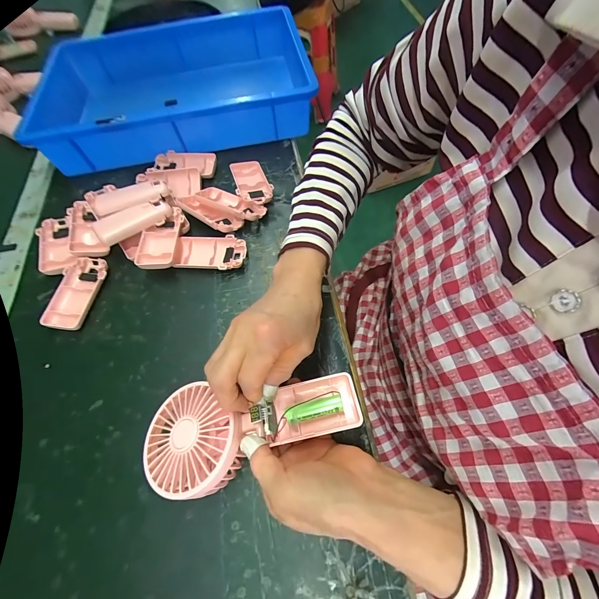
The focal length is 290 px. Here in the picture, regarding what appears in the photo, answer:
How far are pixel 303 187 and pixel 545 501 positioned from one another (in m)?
0.30

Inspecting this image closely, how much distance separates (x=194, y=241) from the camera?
0.39 metres

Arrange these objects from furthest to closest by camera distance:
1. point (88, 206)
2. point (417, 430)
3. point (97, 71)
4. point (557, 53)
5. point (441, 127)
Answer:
point (97, 71) > point (88, 206) > point (417, 430) > point (441, 127) > point (557, 53)

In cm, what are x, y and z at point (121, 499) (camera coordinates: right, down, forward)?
(-16.3, 18.3, 26.7)

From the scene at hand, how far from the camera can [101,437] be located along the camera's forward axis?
0.29 m

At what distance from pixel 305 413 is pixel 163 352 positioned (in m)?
0.18

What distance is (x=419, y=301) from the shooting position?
229mm

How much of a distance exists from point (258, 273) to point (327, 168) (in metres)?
0.15

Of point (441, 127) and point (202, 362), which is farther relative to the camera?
point (202, 362)

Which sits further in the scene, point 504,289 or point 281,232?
point 281,232

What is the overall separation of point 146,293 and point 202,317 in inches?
3.34

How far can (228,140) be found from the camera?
0.48 meters

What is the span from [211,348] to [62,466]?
17.3 centimetres

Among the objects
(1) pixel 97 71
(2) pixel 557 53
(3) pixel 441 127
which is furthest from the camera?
(1) pixel 97 71

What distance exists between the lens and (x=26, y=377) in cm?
31.9

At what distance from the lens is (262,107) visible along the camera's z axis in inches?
16.79

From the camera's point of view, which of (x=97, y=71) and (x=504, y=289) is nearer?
(x=504, y=289)

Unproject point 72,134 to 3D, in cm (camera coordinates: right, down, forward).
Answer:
(-31.7, -23.0, 40.8)

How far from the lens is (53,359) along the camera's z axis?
331mm

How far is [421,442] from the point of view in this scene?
330mm

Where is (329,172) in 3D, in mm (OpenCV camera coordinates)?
(30, -127, 291)

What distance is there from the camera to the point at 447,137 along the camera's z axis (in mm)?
214

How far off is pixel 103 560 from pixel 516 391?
1.135ft
